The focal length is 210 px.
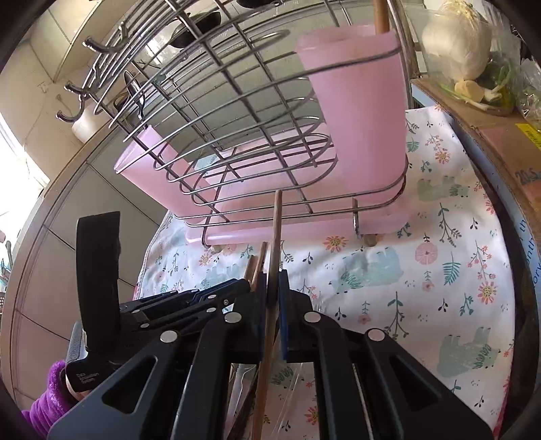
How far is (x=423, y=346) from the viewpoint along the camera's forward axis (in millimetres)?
108

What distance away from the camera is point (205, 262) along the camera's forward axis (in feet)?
0.88

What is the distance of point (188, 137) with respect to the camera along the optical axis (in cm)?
96.8

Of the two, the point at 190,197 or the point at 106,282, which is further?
the point at 190,197

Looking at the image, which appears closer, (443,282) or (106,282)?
(106,282)

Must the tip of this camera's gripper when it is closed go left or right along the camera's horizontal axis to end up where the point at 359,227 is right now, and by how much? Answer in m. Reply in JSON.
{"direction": "right", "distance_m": 0.071}

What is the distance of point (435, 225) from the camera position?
15.1 cm

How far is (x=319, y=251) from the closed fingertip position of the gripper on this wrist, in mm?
82

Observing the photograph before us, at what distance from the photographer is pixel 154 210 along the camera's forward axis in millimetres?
993

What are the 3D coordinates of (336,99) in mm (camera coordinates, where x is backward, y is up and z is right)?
(-90, 64, 33)

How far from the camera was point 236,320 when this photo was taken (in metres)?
0.07

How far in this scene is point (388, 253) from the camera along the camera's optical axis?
0.17m

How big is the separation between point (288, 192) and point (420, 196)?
0.453 feet

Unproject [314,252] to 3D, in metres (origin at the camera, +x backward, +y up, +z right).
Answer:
(-0.198, -0.028, 0.041)

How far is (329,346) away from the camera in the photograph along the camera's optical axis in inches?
2.36

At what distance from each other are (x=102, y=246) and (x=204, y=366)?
8.5 cm

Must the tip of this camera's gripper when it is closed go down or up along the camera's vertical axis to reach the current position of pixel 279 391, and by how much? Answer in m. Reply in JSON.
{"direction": "down", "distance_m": 0.109}

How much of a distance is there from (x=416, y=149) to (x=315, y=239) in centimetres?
17.3

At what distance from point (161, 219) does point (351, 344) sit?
3.794ft

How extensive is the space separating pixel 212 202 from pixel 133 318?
0.13m

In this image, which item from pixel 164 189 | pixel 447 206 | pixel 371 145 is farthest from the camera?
pixel 164 189

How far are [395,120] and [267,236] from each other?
6.06 inches

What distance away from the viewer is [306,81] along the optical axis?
2.302 feet

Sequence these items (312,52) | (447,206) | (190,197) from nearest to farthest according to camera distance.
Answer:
(312,52) < (447,206) < (190,197)

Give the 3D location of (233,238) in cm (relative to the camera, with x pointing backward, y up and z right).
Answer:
(-22.5, -1.6, -4.1)

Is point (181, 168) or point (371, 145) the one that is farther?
point (181, 168)

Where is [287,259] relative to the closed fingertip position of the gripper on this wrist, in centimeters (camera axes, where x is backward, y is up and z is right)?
(-8.1, 0.0, 1.5)
